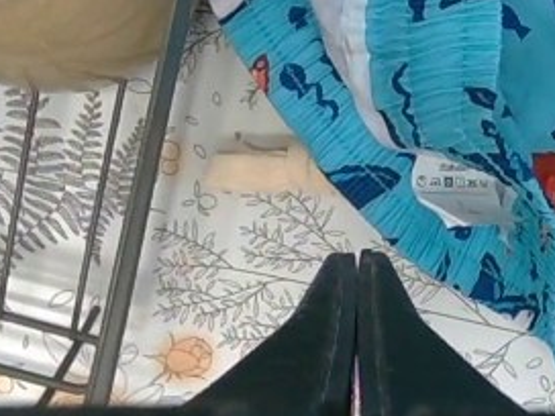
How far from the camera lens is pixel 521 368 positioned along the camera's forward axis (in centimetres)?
31.0

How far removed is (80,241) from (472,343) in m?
0.159

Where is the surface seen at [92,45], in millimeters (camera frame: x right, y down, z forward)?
(-56, -50, 252)

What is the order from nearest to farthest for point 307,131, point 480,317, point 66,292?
1. point 307,131
2. point 480,317
3. point 66,292

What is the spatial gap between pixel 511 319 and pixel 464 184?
2.57 inches

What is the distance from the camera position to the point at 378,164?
0.883 ft

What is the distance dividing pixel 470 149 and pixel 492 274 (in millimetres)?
79

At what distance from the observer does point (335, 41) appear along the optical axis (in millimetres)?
256

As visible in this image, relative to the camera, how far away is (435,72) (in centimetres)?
23.2

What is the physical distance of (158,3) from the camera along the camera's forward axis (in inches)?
9.87

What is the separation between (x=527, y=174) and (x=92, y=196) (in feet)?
0.567

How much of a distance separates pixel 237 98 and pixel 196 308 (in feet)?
0.280

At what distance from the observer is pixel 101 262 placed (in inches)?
12.87

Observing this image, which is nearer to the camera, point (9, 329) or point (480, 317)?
point (480, 317)

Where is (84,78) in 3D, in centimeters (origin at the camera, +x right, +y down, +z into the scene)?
(-6.2, -4.2, 26.7)

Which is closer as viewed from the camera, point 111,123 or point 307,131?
point 307,131

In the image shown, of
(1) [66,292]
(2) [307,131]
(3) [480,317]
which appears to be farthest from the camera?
(1) [66,292]

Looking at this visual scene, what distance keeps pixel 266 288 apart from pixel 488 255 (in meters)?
0.087

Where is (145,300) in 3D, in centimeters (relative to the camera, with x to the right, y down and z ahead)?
(-5.1, 3.6, 32.8)

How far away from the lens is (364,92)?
0.253 metres

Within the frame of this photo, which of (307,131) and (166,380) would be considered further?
(166,380)

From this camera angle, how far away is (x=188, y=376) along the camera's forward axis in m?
0.332

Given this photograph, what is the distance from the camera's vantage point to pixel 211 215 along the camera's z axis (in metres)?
0.317
